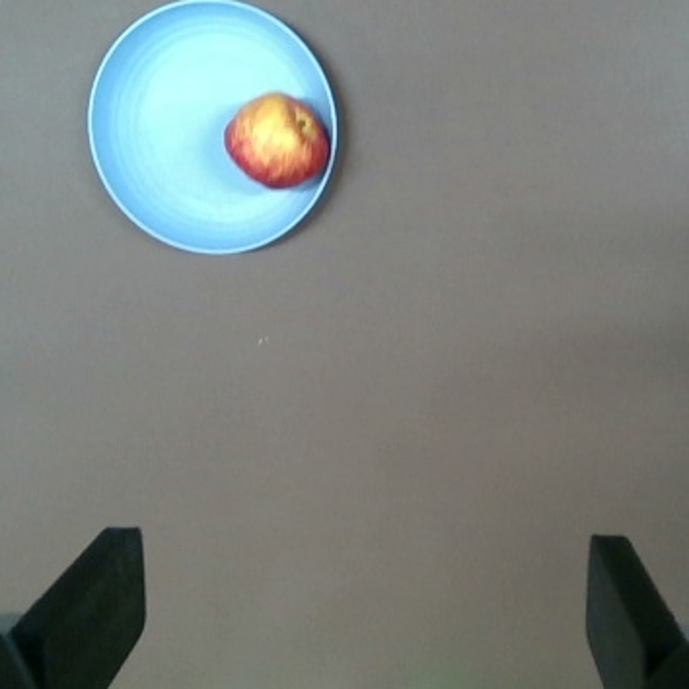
The apple lies to the gripper's left.
The forward offset of the apple from the gripper's fingertips along the gripper's pointing direction is 15.6 inches.
